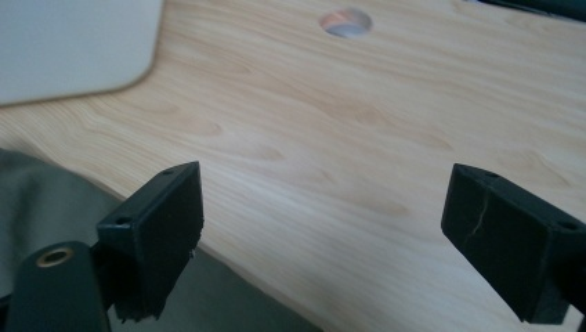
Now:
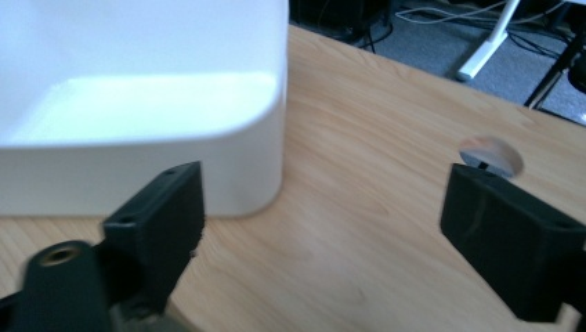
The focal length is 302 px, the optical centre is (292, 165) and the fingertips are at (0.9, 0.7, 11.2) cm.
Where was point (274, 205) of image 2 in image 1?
[148, 79]
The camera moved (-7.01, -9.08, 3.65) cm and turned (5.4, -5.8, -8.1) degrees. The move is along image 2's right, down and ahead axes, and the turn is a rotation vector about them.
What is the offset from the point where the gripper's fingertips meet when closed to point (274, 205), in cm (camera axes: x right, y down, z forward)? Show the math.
Match in image 1: (148, 79)
Lens distortion: small
Without the rotation = (148, 79) rotated by (-5.4, 5.8, 8.1) degrees = (197, 96)
Shift in y = 96 - 205 = -109 px
Pixels from centre = 96 - 165 = -69 px
Depth = (focal length · move down - pixels from centre · move ahead) / shift = (302 · (-9.08) - (-69) · 3.65) / (-109) = (-2742.16 - (-251.85)) / (-109) = -2490.31 / (-109) = 22.8 cm
Right of the camera = (x - centre x) · depth / focal length = (274 - 292) · 22.8 / 302 = -1.4 cm
Down from the camera = (y - centre y) · depth / focal length = (205 - 165) · 22.8 / 302 = 3.0 cm
From the fingertips = (right, down, depth) - fingertips = (-1.4, 3.0, 22.8) - (0.9, 0.7, 11.2) = (-2.3, 2.3, 11.6) cm
Is that point where the fingertips would close? no
